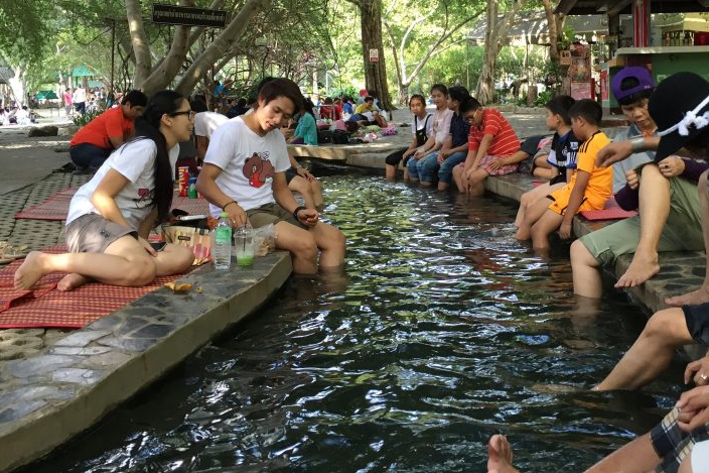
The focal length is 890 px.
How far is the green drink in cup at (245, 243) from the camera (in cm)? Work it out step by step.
Edge pixels: (243, 227), (246, 265)
Physical span ≈ 27.9 cm
Apparent span = √((246 - 243)² + (265 - 227)²) = 38 px
Depth = focal length × physical span / apparent span = 890 × 27.9 / 38 = 653.4 cm
